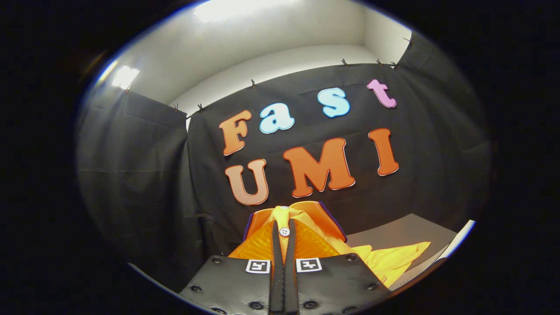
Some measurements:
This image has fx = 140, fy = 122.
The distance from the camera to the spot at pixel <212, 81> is 167.2 cm.
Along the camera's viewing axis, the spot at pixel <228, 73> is 160.3 cm out.
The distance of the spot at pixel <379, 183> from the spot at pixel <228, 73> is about 238.4 cm.
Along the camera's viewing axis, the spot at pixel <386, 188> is 76.6 cm out.
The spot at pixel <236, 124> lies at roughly 109.8 cm from the camera.
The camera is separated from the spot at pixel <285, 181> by 93.0 cm.
